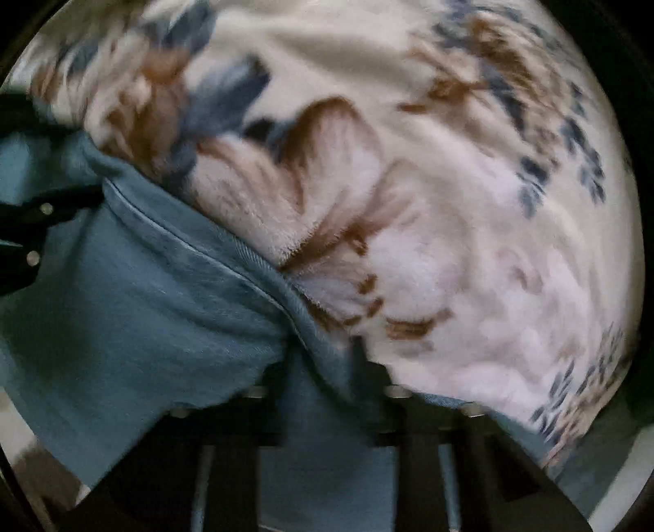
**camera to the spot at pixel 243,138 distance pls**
~3.4 inches

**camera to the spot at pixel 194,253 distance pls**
~3.5 inches

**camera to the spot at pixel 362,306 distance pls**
~4.1 inches

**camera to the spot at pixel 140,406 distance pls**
~3.7 inches

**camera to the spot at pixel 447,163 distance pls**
~3.7 inches

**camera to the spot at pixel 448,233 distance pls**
~3.9 inches

